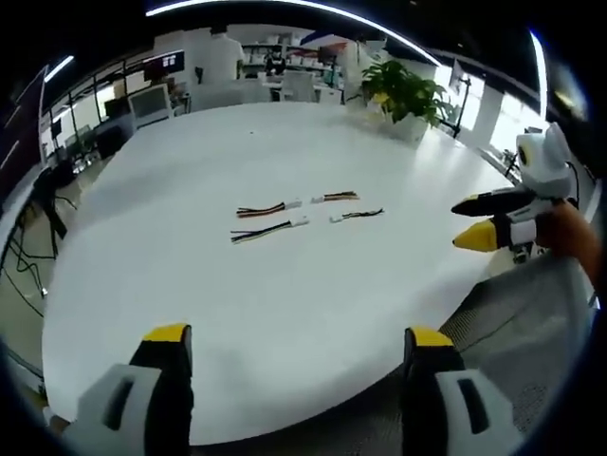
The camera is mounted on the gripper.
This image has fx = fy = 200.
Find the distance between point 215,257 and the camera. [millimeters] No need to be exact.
I'd estimate 214 mm.
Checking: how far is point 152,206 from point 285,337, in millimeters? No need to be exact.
approx 296 mm
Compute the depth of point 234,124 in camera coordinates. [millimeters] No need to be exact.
It's about 587 mm away.
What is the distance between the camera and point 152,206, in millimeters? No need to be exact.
Somewhere near 266 mm.
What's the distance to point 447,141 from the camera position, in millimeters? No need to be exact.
Looks like 1001 mm.
